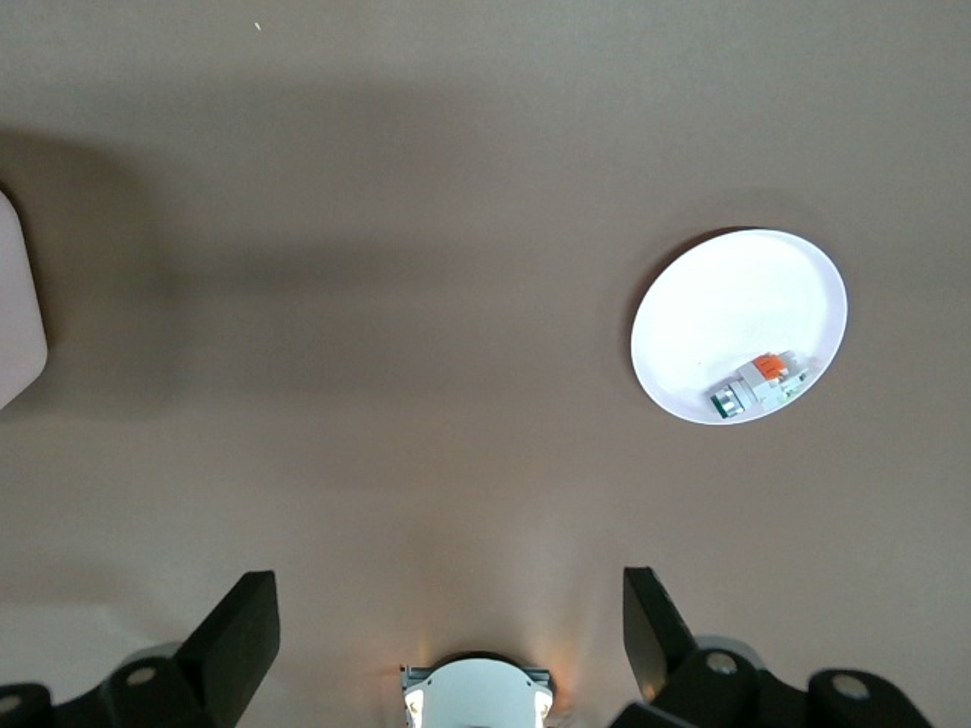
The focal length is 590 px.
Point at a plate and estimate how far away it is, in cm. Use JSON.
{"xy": [747, 294], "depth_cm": 50.7}
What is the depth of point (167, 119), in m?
0.441
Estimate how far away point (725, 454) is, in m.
0.589
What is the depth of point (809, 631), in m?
0.715
